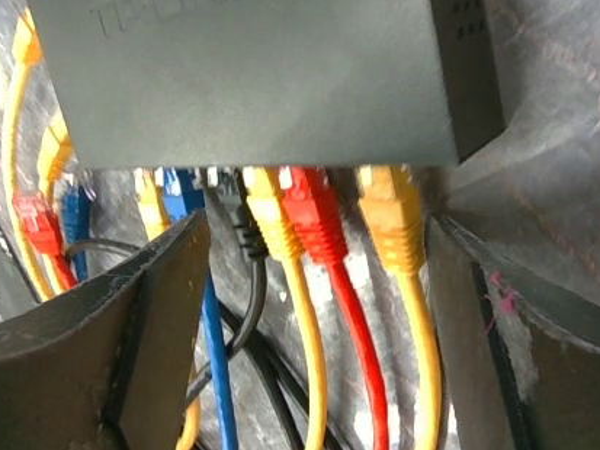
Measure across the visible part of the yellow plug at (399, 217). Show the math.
Physical span ≈ 1.4 cm
Opposite edges: (365, 221), (420, 215)
Apparent span = sqrt((420 - 365)^2 + (221 - 215)^2) = 55 px
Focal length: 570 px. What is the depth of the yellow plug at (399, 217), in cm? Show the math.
Depth = focal length * physical span / apparent span = 570 * 1.4 / 55 = 14.5 cm
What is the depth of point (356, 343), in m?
0.17
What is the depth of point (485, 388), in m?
0.10
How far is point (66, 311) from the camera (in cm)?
8.6
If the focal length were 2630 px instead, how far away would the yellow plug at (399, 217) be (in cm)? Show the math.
Depth = focal length * physical span / apparent span = 2630 * 1.4 / 55 = 66.9 cm
